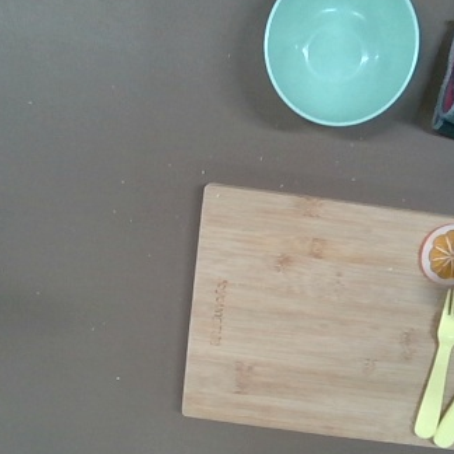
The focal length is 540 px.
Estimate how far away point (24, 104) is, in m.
0.49
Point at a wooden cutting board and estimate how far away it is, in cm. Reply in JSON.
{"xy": [315, 311], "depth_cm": 52.3}
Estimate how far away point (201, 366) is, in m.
0.54
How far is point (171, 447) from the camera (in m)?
0.58
